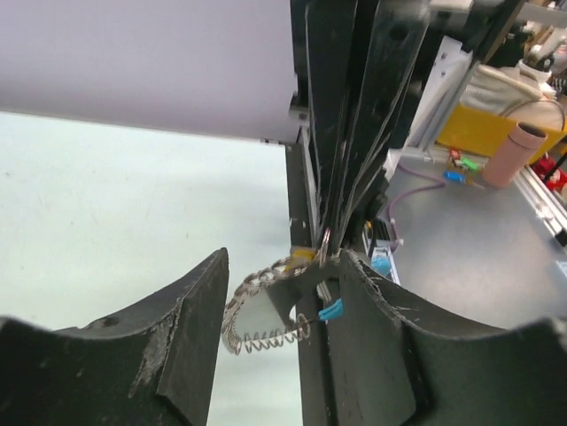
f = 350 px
**If you sort the keys seen at (301, 288) and the pink cylinder seen at (518, 153) by x ascending, which is at index 0, the pink cylinder seen at (518, 153) or the keys seen at (301, 288)?
A: the keys
B: the pink cylinder**
A

**Looking from the camera, on which side of the pink cylinder seen at (518, 153) would you fail to find the keys seen at (301, 288), left or right?
A: left
B: right**
B

**If you spun the picture half a turn, which of the pink cylinder seen at (518, 153) or the keys seen at (301, 288) would sit higher in the frame?
A: the keys
B: the pink cylinder**
A

**To touch the keys seen at (301, 288), would the camera have to travel farther than the pink cylinder seen at (518, 153) is from it?
A: yes
B: no**
B

**Suppose the gripper picks items starting from the bottom of the frame and working up. Which of the pink cylinder seen at (518, 153) or the keys seen at (301, 288) does it pick first?
A: the keys
B: the pink cylinder**
A

